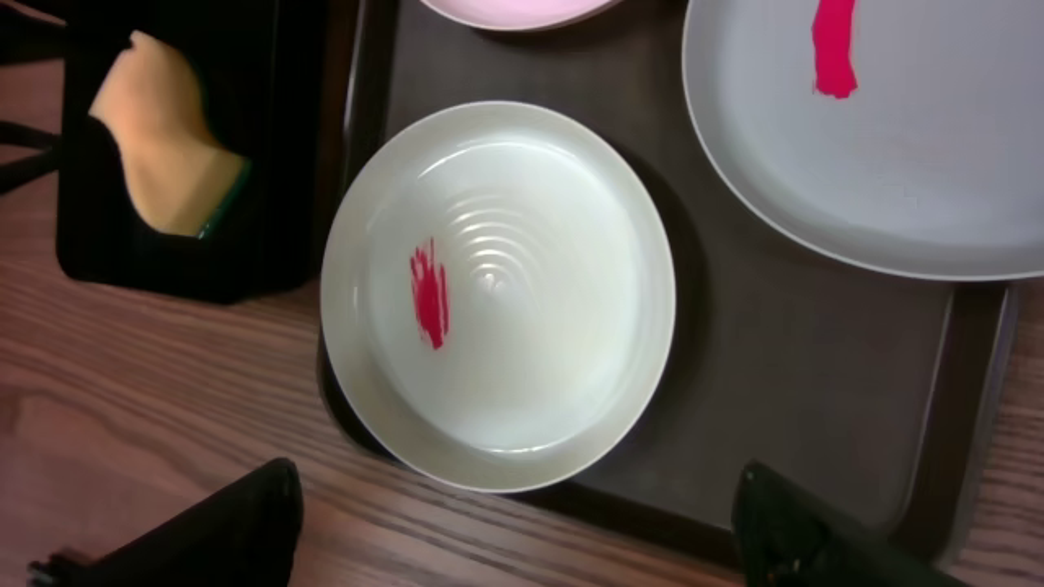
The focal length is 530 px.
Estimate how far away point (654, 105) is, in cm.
24.3
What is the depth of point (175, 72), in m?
0.322
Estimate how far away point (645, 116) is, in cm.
24.5
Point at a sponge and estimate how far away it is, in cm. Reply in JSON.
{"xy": [183, 172], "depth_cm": 31.4}
